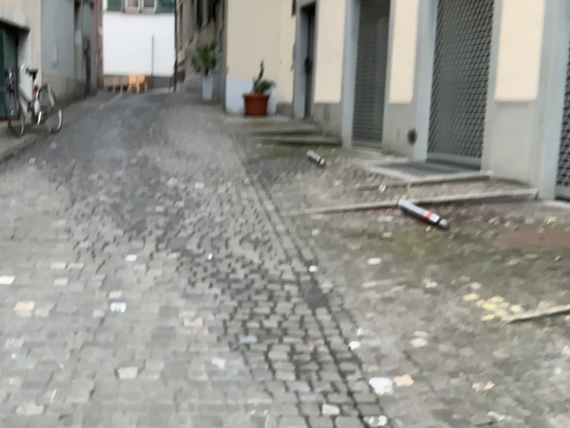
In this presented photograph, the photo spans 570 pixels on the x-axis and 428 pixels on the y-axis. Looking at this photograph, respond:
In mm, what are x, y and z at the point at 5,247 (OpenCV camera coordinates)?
(-1862, 224, 4854)

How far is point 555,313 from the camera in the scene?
3.90 m

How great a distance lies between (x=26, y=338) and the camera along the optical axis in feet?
11.2

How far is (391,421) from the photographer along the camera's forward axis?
2.90m

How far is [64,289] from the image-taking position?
409 centimetres

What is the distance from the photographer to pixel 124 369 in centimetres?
317

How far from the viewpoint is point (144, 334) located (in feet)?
11.7

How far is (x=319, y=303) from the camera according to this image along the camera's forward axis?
417 centimetres

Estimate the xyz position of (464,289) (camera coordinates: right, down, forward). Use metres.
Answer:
(1.01, 0.43, 4.32)

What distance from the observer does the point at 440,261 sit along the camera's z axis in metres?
4.86

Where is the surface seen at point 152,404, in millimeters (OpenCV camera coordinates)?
(-522, 748, 2893)

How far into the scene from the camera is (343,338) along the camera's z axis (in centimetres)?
369
